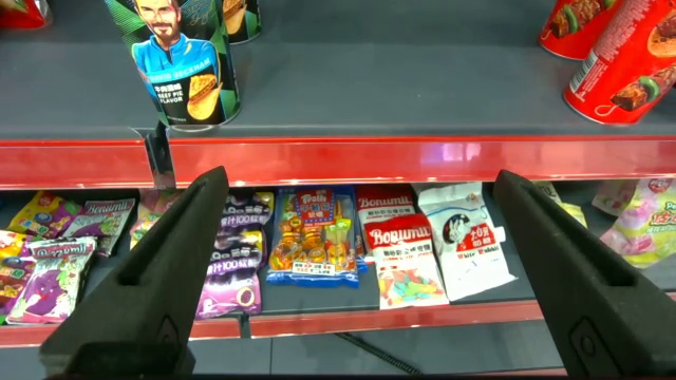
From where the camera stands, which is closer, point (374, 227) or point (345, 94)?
point (345, 94)

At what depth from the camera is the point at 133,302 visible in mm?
74

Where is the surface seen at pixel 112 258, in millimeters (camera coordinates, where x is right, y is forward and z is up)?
(-418, 637, -111)

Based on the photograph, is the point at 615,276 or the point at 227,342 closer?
the point at 615,276

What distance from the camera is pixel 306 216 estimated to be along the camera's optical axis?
2.194 feet

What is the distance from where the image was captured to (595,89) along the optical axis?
0.29 metres

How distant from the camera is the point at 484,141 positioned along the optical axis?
0.28 m

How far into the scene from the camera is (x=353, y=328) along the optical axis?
2.041 ft

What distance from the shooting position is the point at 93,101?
0.28m

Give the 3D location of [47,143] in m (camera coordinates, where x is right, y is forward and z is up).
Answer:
(-0.223, 0.263, 0.043)

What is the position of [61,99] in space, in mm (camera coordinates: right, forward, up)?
(-230, 285, 82)

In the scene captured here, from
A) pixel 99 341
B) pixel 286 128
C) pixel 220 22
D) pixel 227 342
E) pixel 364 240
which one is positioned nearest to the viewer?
pixel 99 341

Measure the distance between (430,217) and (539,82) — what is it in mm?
368

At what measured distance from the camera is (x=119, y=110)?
27.9 centimetres

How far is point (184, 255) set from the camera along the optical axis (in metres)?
0.09

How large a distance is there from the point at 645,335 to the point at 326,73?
0.31m

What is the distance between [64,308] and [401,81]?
0.64 m

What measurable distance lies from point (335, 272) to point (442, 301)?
0.20 metres

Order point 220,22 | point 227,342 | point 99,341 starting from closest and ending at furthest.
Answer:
point 99,341
point 220,22
point 227,342

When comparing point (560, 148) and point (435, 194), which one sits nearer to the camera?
point (560, 148)

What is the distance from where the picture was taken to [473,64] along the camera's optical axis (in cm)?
35.0

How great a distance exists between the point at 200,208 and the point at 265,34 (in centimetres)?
32.8

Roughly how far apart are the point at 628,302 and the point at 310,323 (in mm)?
575
